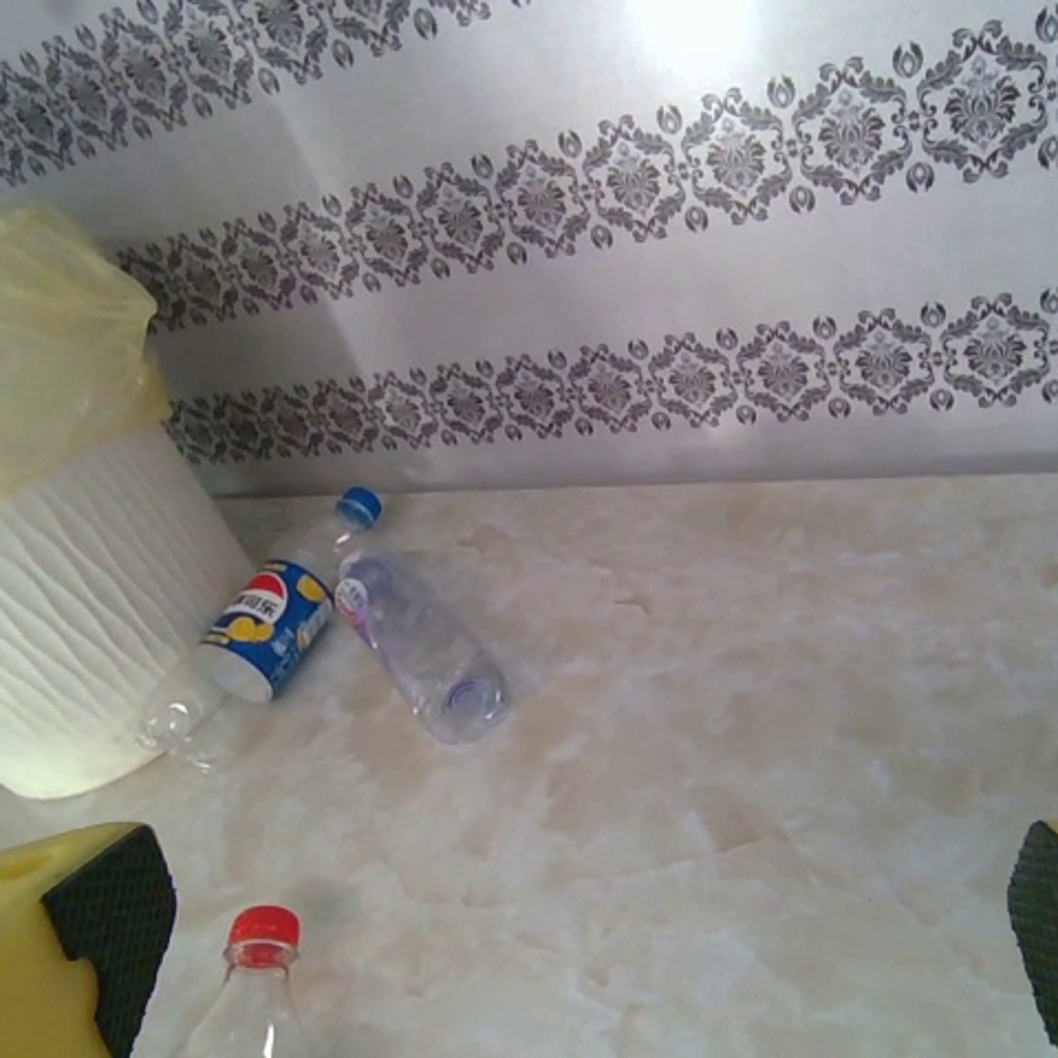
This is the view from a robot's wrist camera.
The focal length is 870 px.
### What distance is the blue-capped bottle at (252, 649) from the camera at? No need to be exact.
54 centimeters

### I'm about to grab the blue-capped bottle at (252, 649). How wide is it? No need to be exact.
5 centimeters

